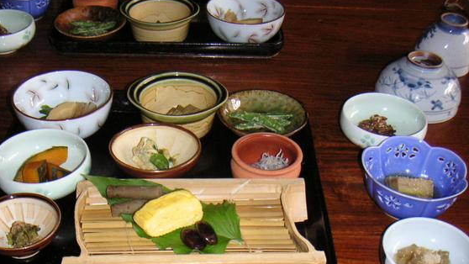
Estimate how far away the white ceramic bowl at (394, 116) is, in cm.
71.0
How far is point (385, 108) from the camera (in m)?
0.69
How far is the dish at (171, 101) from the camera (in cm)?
72.0
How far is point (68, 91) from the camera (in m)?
0.69
